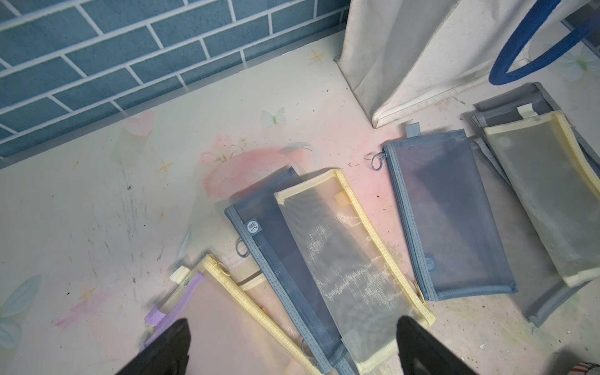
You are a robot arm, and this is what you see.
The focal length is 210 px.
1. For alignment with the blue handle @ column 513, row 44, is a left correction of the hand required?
No.
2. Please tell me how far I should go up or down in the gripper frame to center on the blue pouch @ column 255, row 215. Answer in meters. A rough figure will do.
0.07 meters down.
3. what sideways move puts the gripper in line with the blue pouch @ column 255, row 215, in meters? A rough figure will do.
0.06 meters left.
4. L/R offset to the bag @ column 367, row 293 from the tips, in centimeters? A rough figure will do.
10 centimeters right.
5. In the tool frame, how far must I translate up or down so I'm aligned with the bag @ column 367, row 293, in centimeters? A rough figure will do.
14 centimeters down.
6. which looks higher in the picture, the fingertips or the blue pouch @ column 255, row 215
The blue pouch @ column 255, row 215.
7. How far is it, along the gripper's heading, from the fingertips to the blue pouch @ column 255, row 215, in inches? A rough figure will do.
8 inches.
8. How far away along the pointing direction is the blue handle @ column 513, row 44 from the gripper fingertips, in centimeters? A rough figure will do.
21 centimeters.
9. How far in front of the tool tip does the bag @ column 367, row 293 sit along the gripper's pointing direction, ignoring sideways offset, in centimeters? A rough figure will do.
13 centimeters.
